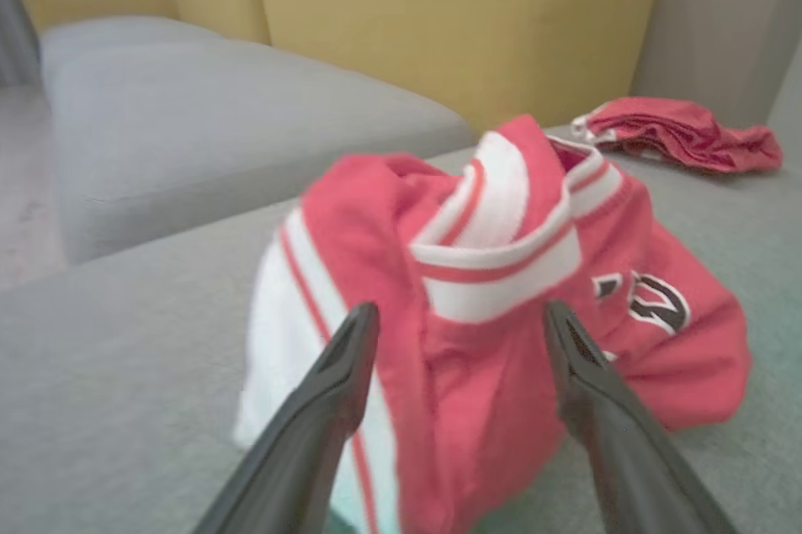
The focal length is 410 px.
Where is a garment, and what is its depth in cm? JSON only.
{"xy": [456, 413], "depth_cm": 9.3}
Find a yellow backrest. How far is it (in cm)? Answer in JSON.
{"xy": [505, 37], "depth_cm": 61.6}
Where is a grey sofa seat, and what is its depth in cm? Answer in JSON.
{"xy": [82, 369], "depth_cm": 16.2}
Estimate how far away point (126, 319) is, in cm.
19.0
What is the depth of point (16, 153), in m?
1.35
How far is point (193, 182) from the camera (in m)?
0.43
